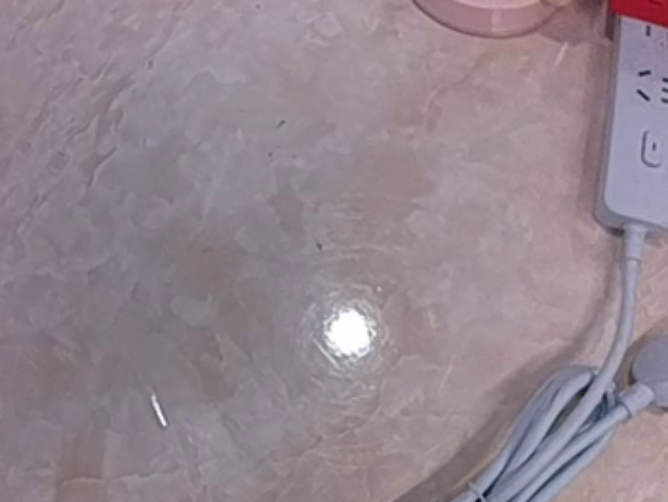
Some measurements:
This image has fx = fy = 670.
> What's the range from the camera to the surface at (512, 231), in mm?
335mm
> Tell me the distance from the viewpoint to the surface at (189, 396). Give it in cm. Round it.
33cm
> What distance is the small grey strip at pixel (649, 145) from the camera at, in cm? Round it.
31cm
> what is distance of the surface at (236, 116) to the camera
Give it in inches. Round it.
15in
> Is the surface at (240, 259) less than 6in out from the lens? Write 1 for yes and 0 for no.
0
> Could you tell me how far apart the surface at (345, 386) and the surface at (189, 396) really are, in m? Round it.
0.08m
